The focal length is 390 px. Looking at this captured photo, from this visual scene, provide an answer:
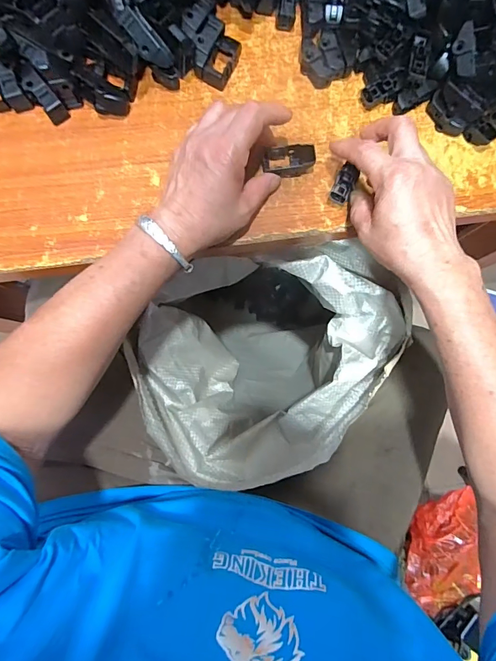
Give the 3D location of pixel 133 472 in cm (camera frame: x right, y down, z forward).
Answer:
(-12.9, 16.3, 44.3)

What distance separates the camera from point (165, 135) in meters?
0.402

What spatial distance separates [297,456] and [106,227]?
334 mm

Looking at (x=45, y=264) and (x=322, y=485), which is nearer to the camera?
(x=45, y=264)

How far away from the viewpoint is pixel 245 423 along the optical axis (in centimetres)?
54.8

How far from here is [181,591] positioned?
0.865 ft

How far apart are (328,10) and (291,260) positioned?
237mm

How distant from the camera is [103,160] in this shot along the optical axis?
1.301 ft

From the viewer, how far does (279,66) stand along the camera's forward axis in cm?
41.2

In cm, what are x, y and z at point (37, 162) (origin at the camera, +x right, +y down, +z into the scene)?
(-19.6, -15.6, 39.3)

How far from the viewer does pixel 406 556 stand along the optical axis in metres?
0.600

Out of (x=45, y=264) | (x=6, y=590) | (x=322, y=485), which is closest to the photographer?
(x=6, y=590)

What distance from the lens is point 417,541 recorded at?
0.594m

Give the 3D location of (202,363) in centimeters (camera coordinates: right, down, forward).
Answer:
(-6.4, 5.0, 57.2)

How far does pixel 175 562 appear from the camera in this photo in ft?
0.915

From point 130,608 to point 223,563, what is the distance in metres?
0.077

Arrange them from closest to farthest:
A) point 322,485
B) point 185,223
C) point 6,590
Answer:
point 6,590 → point 185,223 → point 322,485

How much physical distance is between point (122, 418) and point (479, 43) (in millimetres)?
535

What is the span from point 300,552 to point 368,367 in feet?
0.739

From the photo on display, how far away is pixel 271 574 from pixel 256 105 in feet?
1.230

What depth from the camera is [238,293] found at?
991 millimetres

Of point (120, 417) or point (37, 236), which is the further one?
point (120, 417)
